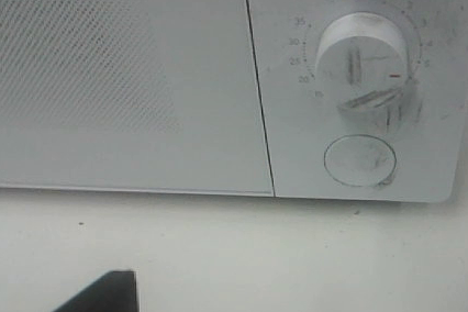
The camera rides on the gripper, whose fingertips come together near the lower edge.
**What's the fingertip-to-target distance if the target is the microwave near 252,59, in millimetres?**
Something like 142 millimetres.

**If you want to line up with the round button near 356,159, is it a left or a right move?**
Confirmed: right.

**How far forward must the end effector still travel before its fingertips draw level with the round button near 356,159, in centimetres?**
15.1 centimetres.

